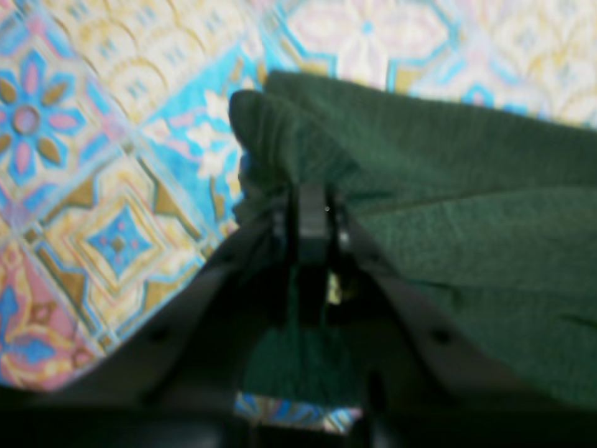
Question: Please report the distance between the lens and point [389, 144].
Answer: It's roughly 17.1 cm from the lens.

Question: Please report the distance between the lens and point [248, 167].
Answer: It's roughly 18.8 cm from the lens.

Question: Please report the distance between the lens and point [420, 182].
Answer: It's roughly 16.9 cm from the lens.

Question: Please report the distance between the lens and point [318, 260].
Answer: It's roughly 9.7 cm from the lens.

Question: Please report the distance between the lens and point [580, 384].
Answer: It's roughly 15.8 cm from the lens.

